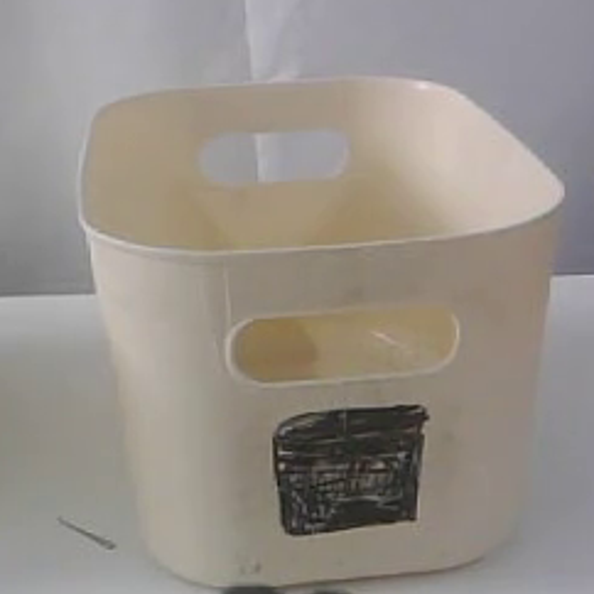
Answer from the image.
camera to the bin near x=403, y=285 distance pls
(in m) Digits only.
0.383
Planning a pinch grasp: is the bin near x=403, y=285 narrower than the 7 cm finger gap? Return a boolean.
false
